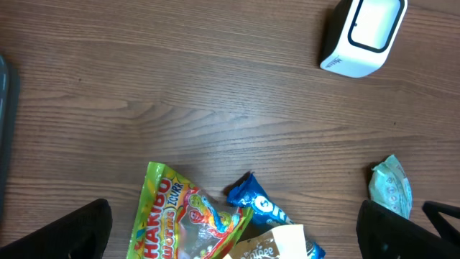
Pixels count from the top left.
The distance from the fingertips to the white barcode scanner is 15.1in.
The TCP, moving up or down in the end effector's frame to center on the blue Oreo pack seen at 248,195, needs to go 6.6in down.
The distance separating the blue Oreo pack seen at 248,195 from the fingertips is 10.3in.
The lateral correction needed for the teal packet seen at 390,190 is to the right.
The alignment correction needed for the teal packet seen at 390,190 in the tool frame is 10.4in right and 7.3in down.
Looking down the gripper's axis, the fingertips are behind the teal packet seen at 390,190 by 9.1in.
